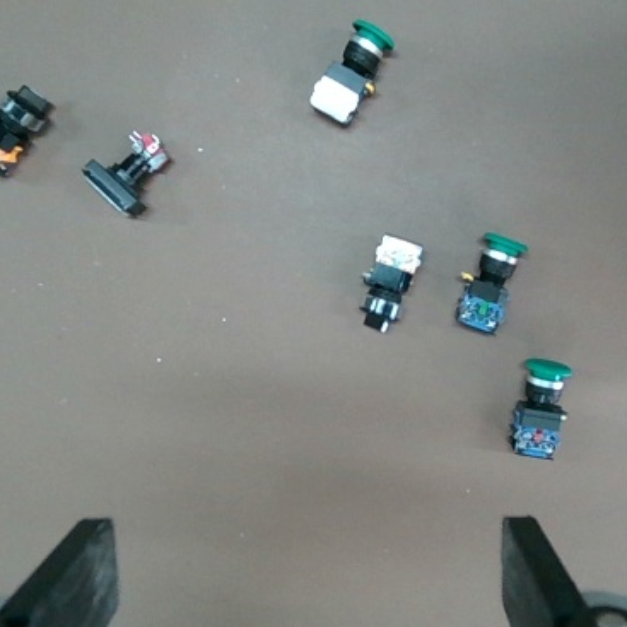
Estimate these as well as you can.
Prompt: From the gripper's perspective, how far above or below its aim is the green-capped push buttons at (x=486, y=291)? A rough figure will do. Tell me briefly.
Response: About 1 inch up.

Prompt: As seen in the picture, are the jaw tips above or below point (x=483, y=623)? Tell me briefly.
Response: The jaw tips appear above point (x=483, y=623) in the picture.

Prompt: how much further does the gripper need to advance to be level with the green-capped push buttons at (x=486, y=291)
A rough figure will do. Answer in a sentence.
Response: The green-capped push buttons at (x=486, y=291) are 15 inches ahead.

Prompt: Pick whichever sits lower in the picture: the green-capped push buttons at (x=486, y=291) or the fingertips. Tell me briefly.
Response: In the picture, the fingertips appear lower than the green-capped push buttons at (x=486, y=291).

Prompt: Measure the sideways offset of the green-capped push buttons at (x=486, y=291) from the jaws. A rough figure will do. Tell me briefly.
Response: Estimate: 5 inches right.

